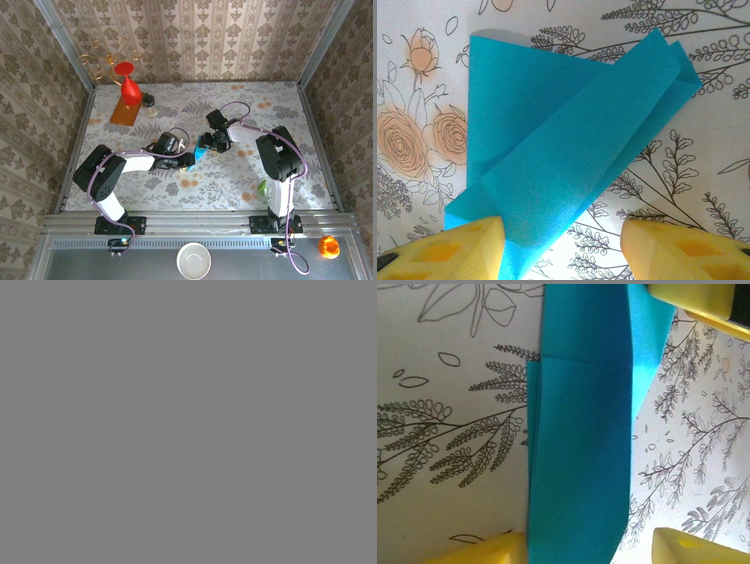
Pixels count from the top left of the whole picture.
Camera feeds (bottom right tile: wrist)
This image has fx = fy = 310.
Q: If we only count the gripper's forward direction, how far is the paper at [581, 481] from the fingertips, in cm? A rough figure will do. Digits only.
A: 1
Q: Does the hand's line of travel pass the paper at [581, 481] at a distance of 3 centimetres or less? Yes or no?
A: yes
